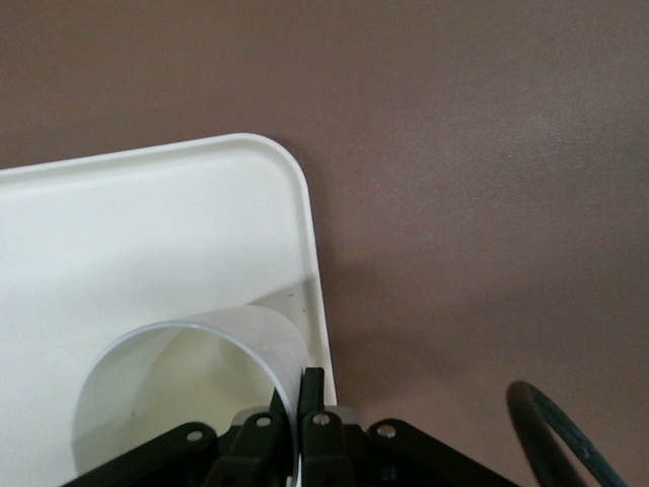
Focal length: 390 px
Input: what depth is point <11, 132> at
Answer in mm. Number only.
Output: 204
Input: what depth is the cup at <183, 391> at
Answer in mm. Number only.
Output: 177
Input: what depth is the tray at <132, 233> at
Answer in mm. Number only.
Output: 201
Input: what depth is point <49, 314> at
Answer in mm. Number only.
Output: 204
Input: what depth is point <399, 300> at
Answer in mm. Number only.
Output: 202
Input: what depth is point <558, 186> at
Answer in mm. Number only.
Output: 195
